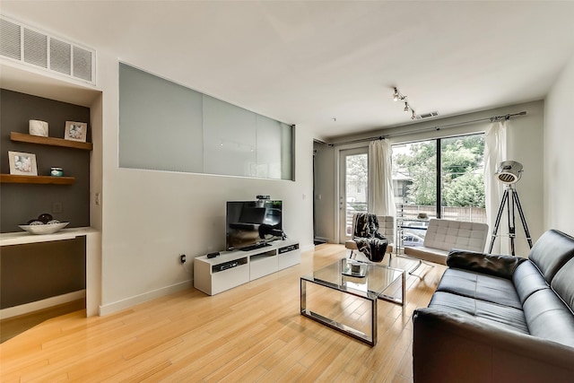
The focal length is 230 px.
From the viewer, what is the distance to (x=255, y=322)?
213cm

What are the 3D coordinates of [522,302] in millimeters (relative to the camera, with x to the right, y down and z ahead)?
(1694, 800, 1638)

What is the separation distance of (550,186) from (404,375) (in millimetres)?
3364

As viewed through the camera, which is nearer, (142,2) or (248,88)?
(142,2)

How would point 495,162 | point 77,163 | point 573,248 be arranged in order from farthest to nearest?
point 495,162
point 77,163
point 573,248

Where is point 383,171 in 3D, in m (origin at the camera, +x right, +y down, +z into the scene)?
(1.99, -0.41, 4.70)

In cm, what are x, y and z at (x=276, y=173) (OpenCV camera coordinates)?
(-20, -35, 440)

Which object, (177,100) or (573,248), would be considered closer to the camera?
(573,248)

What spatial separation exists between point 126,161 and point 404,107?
399 cm

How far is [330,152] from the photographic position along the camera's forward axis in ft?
18.6

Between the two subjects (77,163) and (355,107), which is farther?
(355,107)

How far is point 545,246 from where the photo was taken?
1.84 metres

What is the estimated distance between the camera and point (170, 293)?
274 centimetres

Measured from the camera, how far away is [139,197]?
98.8 inches

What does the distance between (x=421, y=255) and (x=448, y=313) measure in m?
2.34

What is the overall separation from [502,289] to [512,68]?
7.85 ft

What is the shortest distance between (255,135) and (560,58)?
3777mm

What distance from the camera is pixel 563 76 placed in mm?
2529

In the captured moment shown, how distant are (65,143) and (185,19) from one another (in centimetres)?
178

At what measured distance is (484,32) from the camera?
1965mm

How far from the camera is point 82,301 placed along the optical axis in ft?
8.46

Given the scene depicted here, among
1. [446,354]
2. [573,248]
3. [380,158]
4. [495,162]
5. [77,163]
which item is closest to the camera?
[446,354]

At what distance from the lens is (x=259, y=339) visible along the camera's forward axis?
1.88m
